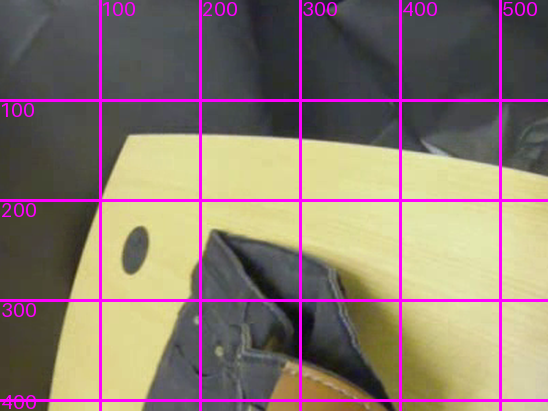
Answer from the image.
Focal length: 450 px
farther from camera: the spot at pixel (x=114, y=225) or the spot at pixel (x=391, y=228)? the spot at pixel (x=114, y=225)
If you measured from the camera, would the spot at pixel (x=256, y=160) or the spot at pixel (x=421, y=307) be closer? the spot at pixel (x=421, y=307)
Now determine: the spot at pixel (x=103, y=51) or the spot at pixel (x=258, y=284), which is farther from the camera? the spot at pixel (x=103, y=51)
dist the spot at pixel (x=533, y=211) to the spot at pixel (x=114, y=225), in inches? about 17.3 inches
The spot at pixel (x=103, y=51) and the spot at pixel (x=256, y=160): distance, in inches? about 12.4 inches
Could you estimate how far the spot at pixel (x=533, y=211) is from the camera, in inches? about 7.7 inches
